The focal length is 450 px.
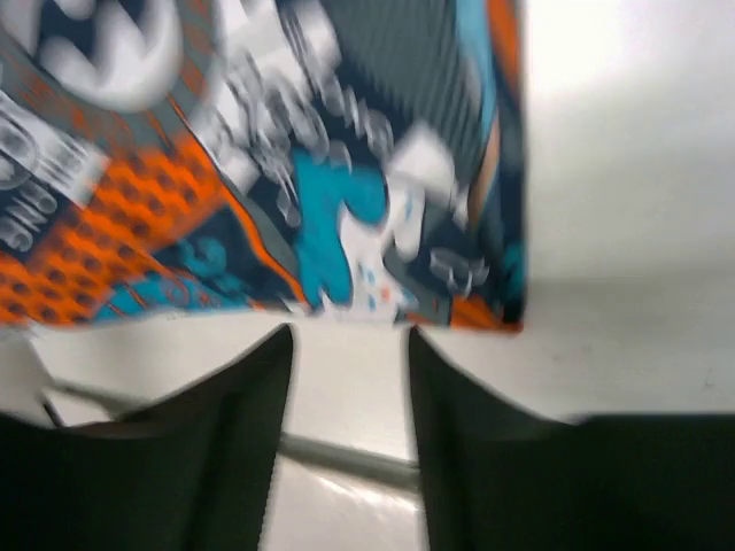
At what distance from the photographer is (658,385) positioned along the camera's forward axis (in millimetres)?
208

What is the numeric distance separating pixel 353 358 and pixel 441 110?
0.175m

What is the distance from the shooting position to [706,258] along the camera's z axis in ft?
0.575

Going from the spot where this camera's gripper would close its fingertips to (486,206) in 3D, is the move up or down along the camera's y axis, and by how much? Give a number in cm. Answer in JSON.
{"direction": "up", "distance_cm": 5.2}

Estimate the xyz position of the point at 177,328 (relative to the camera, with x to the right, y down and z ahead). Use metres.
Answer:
(-0.178, 0.043, 0.419)

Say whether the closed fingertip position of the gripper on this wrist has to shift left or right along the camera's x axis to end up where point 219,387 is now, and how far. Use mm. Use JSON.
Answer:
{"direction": "left", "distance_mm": 24}

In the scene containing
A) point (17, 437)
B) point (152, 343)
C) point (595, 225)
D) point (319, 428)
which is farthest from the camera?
point (152, 343)

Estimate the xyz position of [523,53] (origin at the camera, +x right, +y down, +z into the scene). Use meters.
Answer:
(0.061, -0.091, 0.176)

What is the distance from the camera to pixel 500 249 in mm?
216

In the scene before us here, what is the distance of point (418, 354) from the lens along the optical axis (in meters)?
0.120

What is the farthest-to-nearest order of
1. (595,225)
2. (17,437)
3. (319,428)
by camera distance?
(319,428)
(595,225)
(17,437)

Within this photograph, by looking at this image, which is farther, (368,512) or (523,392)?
(368,512)

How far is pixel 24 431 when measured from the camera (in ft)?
0.114

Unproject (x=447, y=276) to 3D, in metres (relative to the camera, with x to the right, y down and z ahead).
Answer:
(0.042, -0.003, 0.236)

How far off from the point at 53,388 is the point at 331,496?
0.573 m

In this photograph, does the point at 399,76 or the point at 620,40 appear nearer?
the point at 620,40

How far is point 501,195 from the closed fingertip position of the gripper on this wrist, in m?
0.103

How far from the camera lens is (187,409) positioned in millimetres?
79

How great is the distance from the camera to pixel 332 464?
0.382 meters

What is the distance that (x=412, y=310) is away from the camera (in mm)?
258

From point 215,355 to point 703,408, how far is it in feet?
1.161

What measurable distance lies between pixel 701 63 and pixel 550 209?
0.071 metres

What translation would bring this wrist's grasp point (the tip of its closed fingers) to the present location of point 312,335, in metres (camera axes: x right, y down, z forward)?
(-0.033, 0.021, 0.172)

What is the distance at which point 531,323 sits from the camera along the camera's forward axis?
0.227 m

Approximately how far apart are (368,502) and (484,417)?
1.105 feet

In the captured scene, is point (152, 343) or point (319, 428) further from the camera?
point (152, 343)
